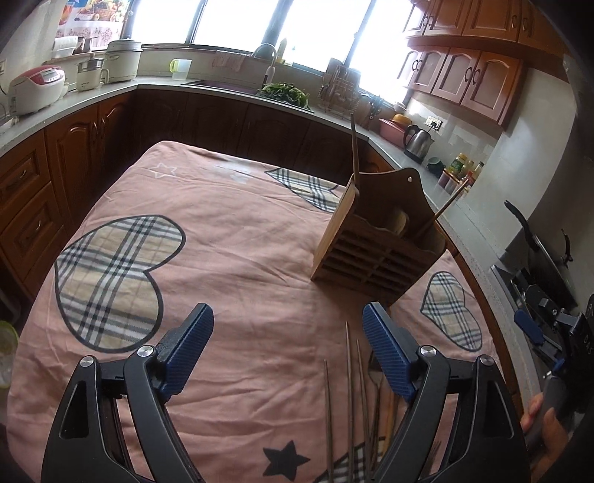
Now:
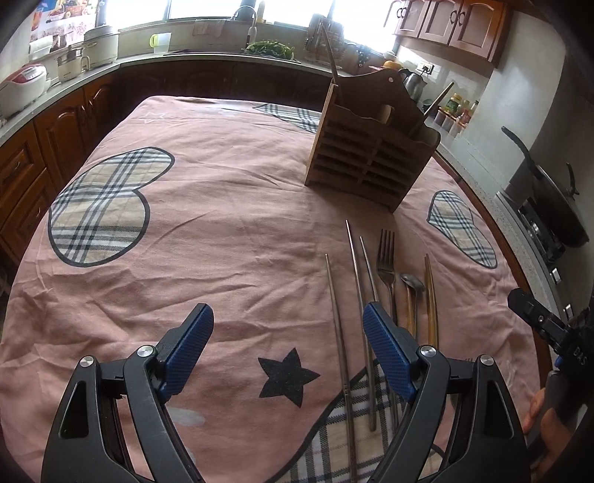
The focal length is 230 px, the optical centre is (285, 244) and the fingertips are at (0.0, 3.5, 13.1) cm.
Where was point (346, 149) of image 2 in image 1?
[355, 255]
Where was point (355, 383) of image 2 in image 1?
[338, 464]
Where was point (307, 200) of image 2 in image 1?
[312, 299]
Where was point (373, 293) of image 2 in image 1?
[362, 392]
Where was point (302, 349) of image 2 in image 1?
[298, 440]
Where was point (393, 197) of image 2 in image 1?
[393, 295]
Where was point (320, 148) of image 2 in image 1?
[331, 252]
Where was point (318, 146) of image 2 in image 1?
[329, 249]
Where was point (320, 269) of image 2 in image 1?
[318, 372]
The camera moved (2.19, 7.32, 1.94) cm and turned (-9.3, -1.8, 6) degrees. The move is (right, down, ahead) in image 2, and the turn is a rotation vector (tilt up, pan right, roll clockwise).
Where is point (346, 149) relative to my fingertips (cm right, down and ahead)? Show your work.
Match in image 1: (355, 255)
Lens distortion: too large to triangulate
Estimated depth ≈ 25.2 cm
Right of the camera ≈ 7.3 cm
Down from the camera ≈ -11.3 cm
Offset = (right, down, depth) - fingertips = (7.3, -11.3, 25.2) - (0.0, 3.5, 13.1) = (7.3, -14.8, 12.1) cm
Between the fingers? no
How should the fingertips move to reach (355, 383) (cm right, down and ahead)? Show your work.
Match in image 1: (338, 464)
Lens distortion: too large to triangulate
Estimated depth ≈ 15.1 cm
Right of the camera ≈ 5.5 cm
Down from the camera ≈ 11.0 cm
Offset = (right, down, depth) - fingertips = (5.5, 11.0, 15.1) - (0.0, 3.5, 13.1) = (5.5, 7.5, 2.0) cm
Between the fingers? no
